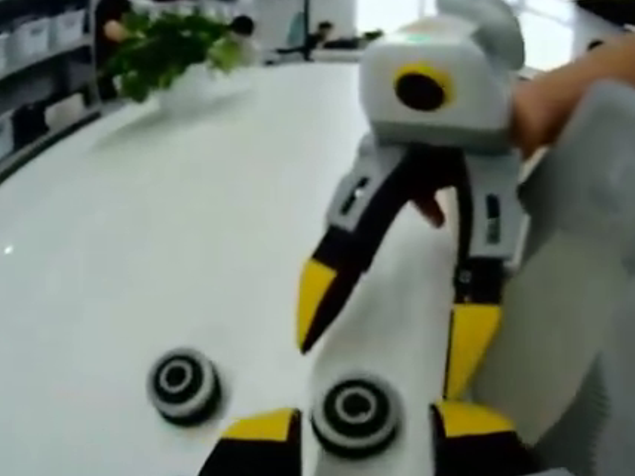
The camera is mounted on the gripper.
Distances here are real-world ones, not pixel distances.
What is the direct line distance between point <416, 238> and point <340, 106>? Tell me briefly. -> It comes to 0.492 m.
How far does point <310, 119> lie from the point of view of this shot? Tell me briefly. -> The depth is 0.570 m.
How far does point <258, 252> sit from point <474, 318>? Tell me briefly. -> ~0.181 m
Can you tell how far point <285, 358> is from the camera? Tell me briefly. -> It's roughly 0.178 m from the lens.
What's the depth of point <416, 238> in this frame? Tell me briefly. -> Depth: 0.266 m.
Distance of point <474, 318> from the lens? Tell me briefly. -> 0.121 m.
